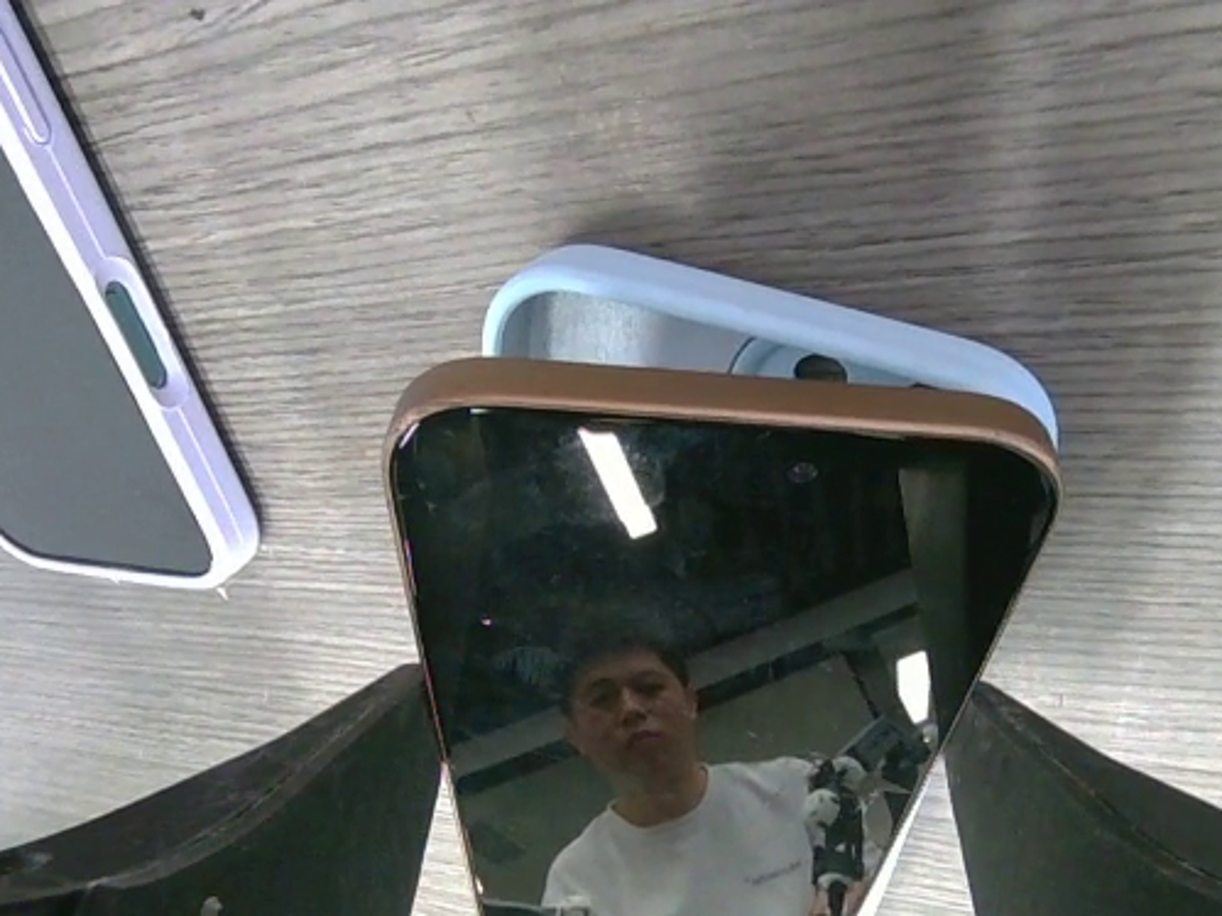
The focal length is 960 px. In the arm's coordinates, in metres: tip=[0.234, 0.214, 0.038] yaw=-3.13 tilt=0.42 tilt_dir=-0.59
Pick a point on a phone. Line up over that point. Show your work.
Phone: pixel (711, 601)
Going straight down, the gripper lands at: (693, 697)
Gap right in the image ≈ 0.007 m
Gap up in the image ≈ 0.031 m
Image right, in the arm's axes = (cos(yaw), sin(yaw)) = (cos(-3.13), sin(-3.13)) = (-1.000, -0.012)
Image up, in the arm's axes = (-sin(yaw), cos(yaw)) = (0.012, -1.000)
Move = gap right · image right + gap up · image up = 0.007 · (-1.000, -0.012) + 0.031 · (0.012, -1.000) = (-0.007, -0.031) m
Goal = tip + move = (0.234, 0.214) + (-0.007, -0.031) = (0.227, 0.183) m
Distance to move = √((-0.007)² + (-0.031)²) = 0.032 m
Already lined up (within 0.02 m)? 0.032 ≥ 0.02, so no
